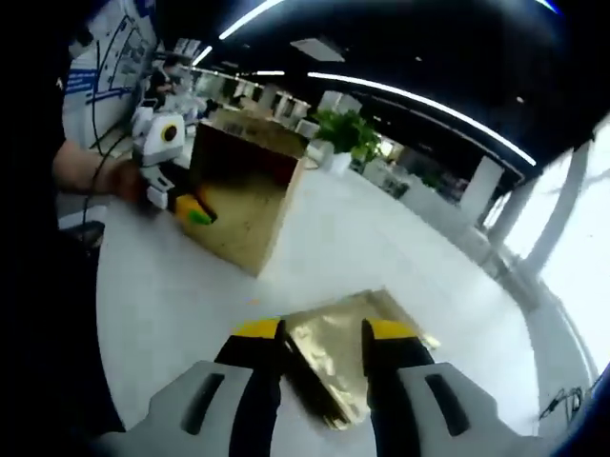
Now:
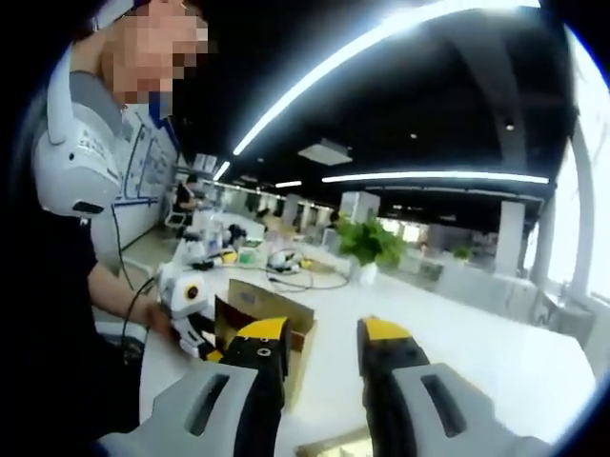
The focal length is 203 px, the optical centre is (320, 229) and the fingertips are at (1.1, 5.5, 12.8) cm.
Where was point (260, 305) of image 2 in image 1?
[249, 139]
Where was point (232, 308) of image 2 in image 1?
[218, 133]
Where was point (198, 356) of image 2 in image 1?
[166, 206]
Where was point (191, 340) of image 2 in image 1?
[160, 185]
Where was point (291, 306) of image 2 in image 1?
[280, 137]
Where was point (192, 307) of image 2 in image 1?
[166, 153]
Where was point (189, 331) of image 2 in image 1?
[159, 178]
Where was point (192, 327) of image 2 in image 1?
[162, 175]
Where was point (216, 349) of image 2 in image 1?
[189, 194]
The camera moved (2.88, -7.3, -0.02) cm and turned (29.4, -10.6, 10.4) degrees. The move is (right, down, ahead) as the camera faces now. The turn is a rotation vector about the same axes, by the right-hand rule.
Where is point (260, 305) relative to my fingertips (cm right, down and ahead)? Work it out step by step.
Same point in image 1: (249, 139)
Lens distortion: too large to triangulate
Estimated depth ≈ 22.7 cm
Right of the camera ≈ -7.3 cm
Down from the camera ≈ 9.4 cm
From the fingertips = (right, down, depth) − fingertips = (-7.3, 9.4, 22.7) − (1.1, 5.5, 12.8) = (-8.4, 3.9, 9.9) cm
Would closing now pinch that exact spot? no
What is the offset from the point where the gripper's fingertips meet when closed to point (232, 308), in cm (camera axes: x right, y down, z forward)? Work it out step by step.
Same point in image 1: (218, 133)
Lens distortion: too large to triangulate
Estimated depth ≈ 20.5 cm
Right of the camera ≈ -10.2 cm
Down from the camera ≈ 9.3 cm
From the fingertips = (right, down, depth) − fingertips = (-10.2, 9.3, 20.5) − (1.1, 5.5, 12.8) = (-11.3, 3.8, 7.7) cm
Would closing now pinch that exact spot? no
